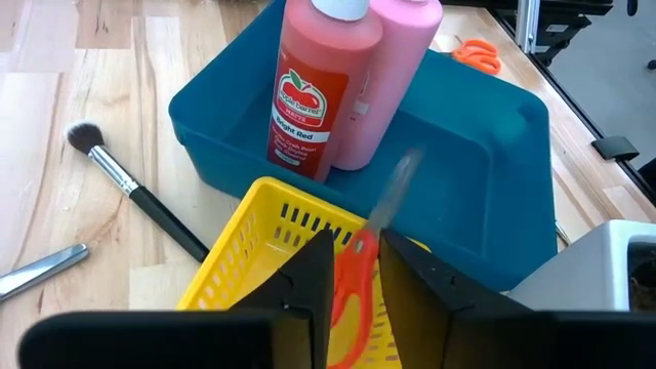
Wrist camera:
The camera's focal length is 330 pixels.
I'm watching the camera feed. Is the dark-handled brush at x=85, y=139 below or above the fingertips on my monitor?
Above.
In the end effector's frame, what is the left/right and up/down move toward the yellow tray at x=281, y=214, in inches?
1.6 inches to the left; 1.3 inches down.
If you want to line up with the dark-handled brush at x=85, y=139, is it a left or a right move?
Left.
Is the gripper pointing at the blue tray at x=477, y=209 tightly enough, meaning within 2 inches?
No.
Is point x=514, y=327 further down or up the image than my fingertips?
Down.
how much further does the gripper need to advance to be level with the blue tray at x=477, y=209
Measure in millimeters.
About 175 millimeters.
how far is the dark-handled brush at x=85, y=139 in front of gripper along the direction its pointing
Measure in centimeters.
About 13.2 centimeters.
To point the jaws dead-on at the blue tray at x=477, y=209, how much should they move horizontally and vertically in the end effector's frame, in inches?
4.7 inches to the right; 2.5 inches down.
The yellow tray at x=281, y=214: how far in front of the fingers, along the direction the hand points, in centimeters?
About 9.5 centimeters.
